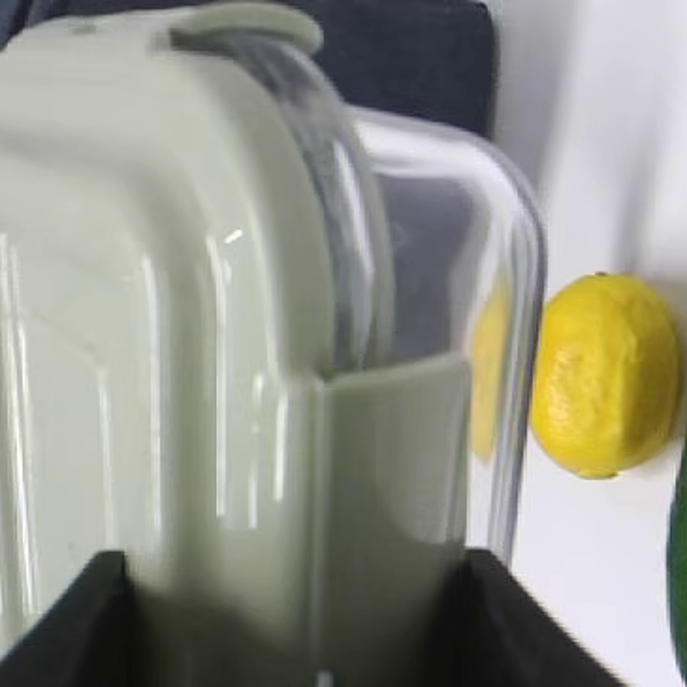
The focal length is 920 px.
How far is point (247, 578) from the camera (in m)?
0.098
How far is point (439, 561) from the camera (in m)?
0.104
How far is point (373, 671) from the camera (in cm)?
10.2
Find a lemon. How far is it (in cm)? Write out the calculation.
Location: (605, 399)
Edge pixels: (597, 476), (619, 276)
Size in pixels = √((619 − 597)² + (476 − 276)²) = 201 px
Actual size ≈ 6.6 cm
Distance from the camera = focal length × actual size ÷ size in pixels = 920 × 6.6 ÷ 201 = 30.2 cm
